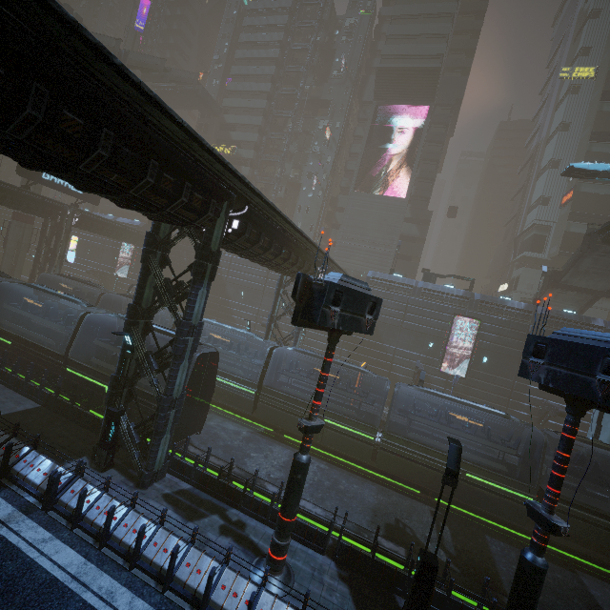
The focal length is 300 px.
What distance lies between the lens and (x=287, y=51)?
53.6 m

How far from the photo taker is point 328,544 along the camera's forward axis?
11.4 metres

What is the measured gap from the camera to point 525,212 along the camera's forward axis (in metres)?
54.2

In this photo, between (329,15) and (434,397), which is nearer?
(434,397)

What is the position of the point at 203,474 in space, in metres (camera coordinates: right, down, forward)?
(-4.17, 6.95, 12.52)

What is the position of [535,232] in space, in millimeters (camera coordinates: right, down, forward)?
(36838, -11669, 48812)

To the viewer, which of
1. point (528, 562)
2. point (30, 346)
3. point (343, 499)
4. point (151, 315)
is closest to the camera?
point (528, 562)

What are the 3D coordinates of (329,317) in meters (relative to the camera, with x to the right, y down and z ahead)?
(0.67, 0.36, 8.46)

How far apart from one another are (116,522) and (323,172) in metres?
52.9

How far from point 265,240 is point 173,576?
12.6 meters

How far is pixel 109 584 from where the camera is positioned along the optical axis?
26.6 feet

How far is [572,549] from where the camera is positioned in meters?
15.8

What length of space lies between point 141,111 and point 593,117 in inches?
2488

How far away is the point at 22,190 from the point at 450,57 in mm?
61679

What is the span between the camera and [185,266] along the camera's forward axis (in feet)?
146

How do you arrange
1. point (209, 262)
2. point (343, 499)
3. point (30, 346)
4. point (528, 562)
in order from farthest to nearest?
1. point (30, 346)
2. point (343, 499)
3. point (209, 262)
4. point (528, 562)

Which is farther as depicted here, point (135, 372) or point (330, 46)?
point (330, 46)

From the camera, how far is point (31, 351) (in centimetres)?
1820

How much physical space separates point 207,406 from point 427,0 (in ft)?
202

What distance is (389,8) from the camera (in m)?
52.2

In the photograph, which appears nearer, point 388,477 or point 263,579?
point 263,579

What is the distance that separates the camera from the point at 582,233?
145ft

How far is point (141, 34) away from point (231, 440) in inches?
3203
